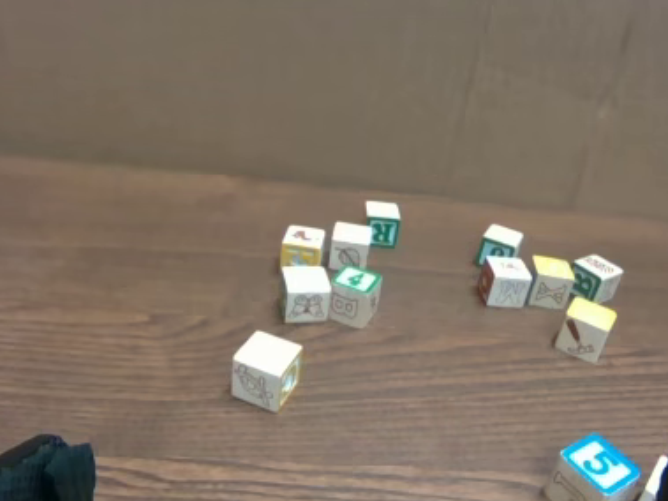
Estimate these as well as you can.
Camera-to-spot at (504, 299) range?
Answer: 0.446 m
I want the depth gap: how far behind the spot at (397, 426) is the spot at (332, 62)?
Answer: 0.250 m
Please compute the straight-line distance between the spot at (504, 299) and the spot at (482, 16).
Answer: 0.286 m
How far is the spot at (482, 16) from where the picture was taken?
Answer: 0.554 m
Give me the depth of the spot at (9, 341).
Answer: 0.355 m
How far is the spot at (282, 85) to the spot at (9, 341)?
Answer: 0.354 m
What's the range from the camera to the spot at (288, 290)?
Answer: 0.389 m
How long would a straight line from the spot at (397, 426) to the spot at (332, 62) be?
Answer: 0.383 m
